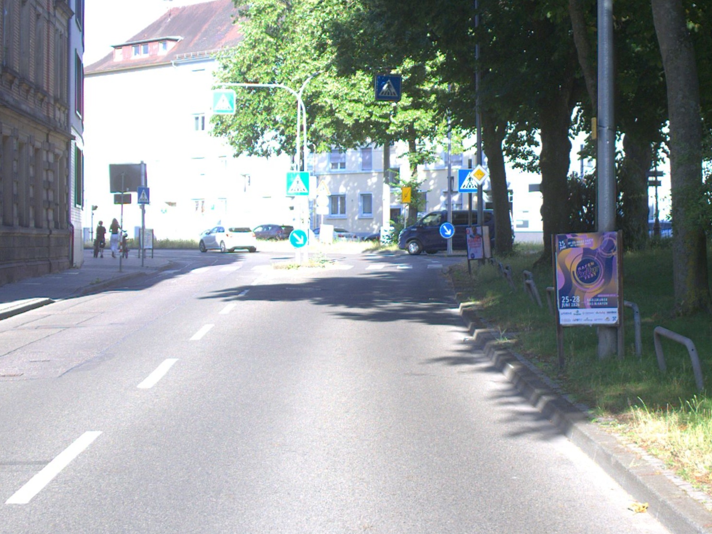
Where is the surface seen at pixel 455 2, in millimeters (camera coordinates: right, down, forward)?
(2499, -6584, 41218)

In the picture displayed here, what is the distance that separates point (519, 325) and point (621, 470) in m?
11.4

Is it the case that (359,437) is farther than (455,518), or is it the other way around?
(359,437)

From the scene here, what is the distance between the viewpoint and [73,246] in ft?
159

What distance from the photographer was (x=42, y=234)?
42.7m

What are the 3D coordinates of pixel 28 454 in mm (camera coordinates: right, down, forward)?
(-2081, 1183, 10453)

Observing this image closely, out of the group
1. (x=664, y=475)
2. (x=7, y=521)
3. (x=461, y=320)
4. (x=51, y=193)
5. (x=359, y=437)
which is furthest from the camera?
(x=51, y=193)

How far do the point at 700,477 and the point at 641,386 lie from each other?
4.18 metres

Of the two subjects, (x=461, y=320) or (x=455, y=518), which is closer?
(x=455, y=518)

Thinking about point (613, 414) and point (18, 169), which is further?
point (18, 169)

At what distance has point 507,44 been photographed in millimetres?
40929

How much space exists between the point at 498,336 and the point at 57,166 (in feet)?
91.7

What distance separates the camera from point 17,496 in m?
8.73

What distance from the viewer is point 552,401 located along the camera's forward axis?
529 inches

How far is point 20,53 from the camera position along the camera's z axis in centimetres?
4001

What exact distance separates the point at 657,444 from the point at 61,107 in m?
37.9

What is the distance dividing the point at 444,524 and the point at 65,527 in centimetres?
188

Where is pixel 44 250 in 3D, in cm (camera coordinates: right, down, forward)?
(-816, -42, 4311)

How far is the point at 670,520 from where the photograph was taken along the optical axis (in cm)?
835

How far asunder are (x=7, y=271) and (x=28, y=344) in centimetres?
1781

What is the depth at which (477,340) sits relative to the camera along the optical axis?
67.5ft

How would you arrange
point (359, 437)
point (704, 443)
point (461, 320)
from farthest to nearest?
1. point (461, 320)
2. point (359, 437)
3. point (704, 443)

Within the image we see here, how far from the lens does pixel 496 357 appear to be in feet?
59.5
